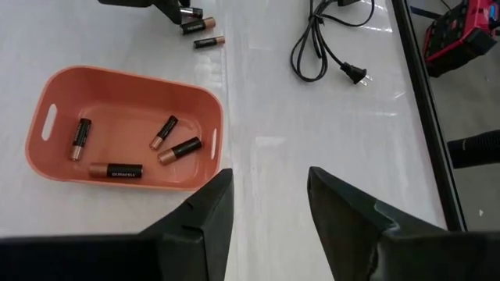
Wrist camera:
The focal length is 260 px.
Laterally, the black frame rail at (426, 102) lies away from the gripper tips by twenty-nine centimetres to the right.
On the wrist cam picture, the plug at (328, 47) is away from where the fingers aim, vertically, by five centimetres up.
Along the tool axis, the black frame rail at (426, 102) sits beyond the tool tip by thirty-three centimetres.
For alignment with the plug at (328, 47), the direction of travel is right.
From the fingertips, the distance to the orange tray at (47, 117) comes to twenty-three centimetres.
